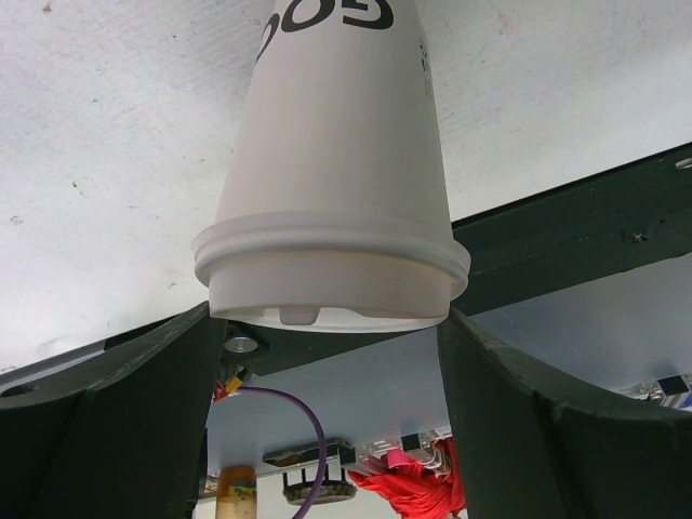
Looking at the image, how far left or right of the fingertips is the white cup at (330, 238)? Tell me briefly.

Should be 2 mm right.

